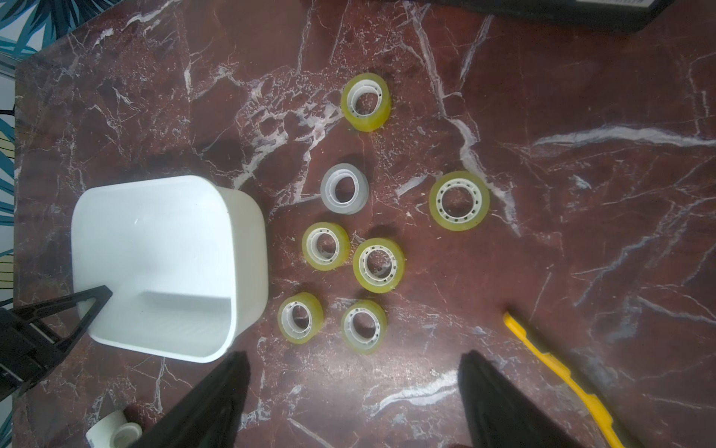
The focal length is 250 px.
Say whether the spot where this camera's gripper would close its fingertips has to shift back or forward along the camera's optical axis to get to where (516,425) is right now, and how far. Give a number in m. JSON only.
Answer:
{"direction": "back", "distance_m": 0.031}

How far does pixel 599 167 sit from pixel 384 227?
0.18 meters

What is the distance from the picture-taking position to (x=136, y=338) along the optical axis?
278mm

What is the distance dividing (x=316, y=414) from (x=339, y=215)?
0.20 m

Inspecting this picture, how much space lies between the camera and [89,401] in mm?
390

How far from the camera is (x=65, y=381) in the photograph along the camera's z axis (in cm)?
41.1

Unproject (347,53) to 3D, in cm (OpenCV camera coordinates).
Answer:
(-0.5, -16.8, 27.2)

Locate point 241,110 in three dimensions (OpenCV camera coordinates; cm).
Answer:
(-13.9, -12.9, 31.5)

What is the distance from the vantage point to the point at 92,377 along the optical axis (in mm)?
390

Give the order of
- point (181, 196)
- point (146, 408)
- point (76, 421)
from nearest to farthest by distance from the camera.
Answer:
point (181, 196) → point (146, 408) → point (76, 421)

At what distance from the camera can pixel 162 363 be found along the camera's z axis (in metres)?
0.34

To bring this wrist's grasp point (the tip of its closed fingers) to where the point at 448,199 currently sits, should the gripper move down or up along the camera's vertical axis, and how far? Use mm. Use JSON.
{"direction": "up", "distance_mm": 69}

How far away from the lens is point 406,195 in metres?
0.25

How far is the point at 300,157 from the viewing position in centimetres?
28.7

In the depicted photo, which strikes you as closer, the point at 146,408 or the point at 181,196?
the point at 181,196

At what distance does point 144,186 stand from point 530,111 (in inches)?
15.29

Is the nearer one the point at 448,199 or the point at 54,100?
the point at 448,199

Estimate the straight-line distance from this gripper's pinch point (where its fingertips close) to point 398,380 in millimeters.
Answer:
180

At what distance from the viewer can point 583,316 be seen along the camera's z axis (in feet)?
0.65

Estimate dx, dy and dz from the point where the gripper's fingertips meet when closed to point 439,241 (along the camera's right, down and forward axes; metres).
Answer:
(0.081, -0.032, 0.141)

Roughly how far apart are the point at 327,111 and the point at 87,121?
0.44 meters

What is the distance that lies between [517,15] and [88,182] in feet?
2.02

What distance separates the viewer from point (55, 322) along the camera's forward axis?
42.3cm

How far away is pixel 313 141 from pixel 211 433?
0.25 metres

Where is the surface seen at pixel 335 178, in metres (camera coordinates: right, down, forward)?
(-0.017, -0.040, 0.257)

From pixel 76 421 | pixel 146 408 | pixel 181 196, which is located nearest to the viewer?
pixel 181 196

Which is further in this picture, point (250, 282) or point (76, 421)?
point (76, 421)
